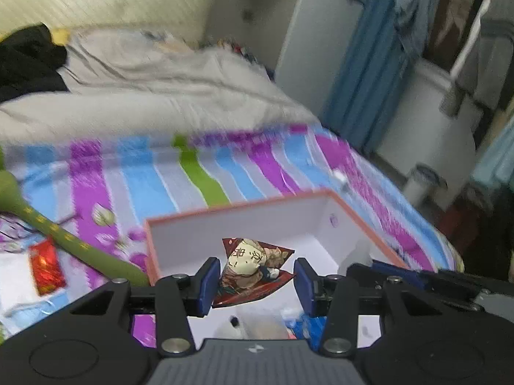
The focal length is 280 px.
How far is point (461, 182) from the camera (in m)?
1.76
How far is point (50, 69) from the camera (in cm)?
67.7
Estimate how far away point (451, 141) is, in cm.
175.3
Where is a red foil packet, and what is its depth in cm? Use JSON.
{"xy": [49, 278], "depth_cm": 32.7}
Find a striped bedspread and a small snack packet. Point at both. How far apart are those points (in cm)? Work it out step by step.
Striped bedspread: pixel (108, 186), depth: about 51.7 cm
Small snack packet: pixel (253, 273), depth: about 14.7 cm
Difference in the image plane: about 31.9 cm
Depth difference = 51.7 - 14.7 = 37.0 cm
Distance = sqrt(difference in the image plane^2 + depth difference^2) = sqrt(31.9^2 + 37.0^2) = 48.9 cm
